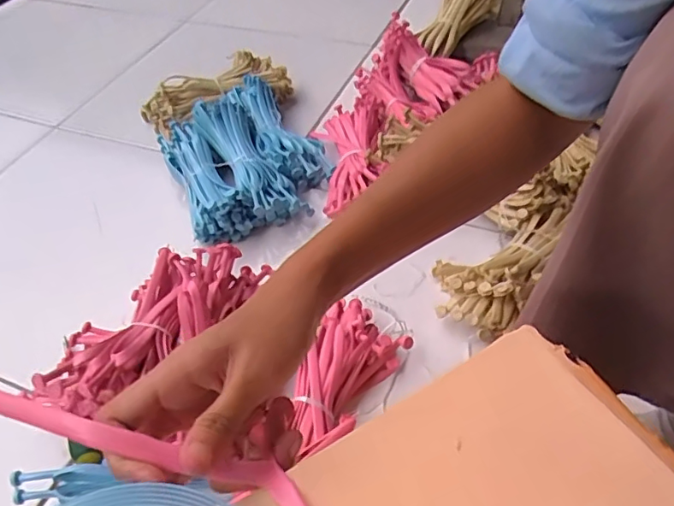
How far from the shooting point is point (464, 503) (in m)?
0.226

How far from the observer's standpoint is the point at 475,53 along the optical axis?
3.010 ft

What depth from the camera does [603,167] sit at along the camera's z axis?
274 mm

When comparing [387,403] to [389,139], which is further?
[389,139]

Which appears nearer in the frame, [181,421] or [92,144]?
[181,421]

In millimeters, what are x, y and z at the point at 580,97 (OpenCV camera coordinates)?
(127, -81, 306)

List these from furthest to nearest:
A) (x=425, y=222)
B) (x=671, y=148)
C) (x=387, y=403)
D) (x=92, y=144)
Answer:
(x=92, y=144)
(x=387, y=403)
(x=425, y=222)
(x=671, y=148)

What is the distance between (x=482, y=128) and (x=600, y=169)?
8.0cm

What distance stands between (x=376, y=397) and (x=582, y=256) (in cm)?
27.4

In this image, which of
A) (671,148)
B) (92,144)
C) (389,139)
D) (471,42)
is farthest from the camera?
(471,42)

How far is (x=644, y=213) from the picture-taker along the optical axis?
11.11 inches

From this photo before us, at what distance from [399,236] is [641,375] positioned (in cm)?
20.4

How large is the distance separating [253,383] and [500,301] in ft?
1.260

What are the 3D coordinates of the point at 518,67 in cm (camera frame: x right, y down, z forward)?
(10.0, -10.2, 32.2)

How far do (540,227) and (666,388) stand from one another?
26.3 cm

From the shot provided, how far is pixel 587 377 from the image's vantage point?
26.0cm

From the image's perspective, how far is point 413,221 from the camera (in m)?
0.313

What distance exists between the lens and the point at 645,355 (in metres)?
0.362

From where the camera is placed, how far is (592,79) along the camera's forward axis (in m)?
0.295

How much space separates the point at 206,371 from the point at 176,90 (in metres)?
0.656

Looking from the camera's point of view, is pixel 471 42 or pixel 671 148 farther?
pixel 471 42

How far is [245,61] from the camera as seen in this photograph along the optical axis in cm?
84.7

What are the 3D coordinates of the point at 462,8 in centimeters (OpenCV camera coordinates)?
(18.8, -37.0, 88.7)
